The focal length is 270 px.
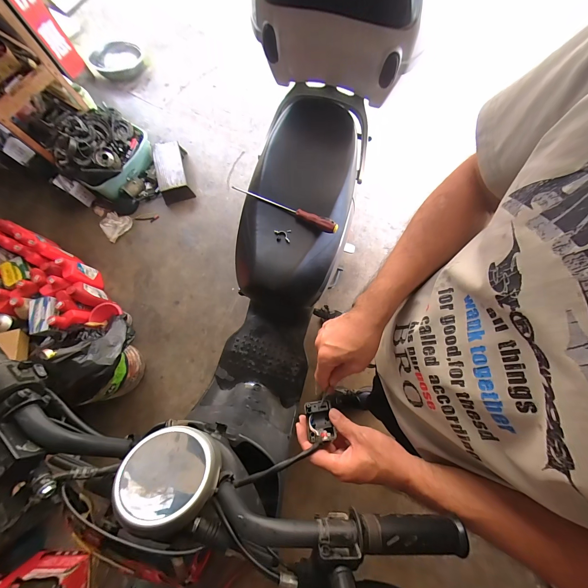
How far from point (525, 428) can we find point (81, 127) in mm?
2173

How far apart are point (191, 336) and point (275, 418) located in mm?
712

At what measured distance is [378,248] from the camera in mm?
1601

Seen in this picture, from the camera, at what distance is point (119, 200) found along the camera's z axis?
69.18 inches

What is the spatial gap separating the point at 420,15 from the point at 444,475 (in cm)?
82.6

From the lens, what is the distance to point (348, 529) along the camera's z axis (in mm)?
273

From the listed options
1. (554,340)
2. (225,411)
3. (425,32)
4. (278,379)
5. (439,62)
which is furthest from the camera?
(278,379)

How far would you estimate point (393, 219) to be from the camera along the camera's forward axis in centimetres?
158.8

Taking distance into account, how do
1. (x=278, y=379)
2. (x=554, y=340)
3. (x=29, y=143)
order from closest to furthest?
(x=554, y=340)
(x=278, y=379)
(x=29, y=143)

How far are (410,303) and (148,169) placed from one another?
2.023 meters

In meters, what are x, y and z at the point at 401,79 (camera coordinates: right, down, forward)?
(0.282, -0.559, 0.693)

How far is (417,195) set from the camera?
4.632 ft

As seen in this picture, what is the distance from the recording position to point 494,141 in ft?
0.954

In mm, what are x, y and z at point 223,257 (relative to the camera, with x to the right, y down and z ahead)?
(-453, -236, 1699)

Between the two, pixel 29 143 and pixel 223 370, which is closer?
pixel 223 370

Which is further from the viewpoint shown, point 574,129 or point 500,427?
point 500,427

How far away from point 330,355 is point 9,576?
177.2cm

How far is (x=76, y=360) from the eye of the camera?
3.332 feet

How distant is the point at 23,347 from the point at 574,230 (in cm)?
188.1

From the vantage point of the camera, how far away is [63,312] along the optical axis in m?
1.322

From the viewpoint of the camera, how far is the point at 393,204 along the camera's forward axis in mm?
1505

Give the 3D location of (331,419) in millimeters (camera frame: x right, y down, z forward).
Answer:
(55, 183, 386)

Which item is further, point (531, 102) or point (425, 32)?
point (425, 32)
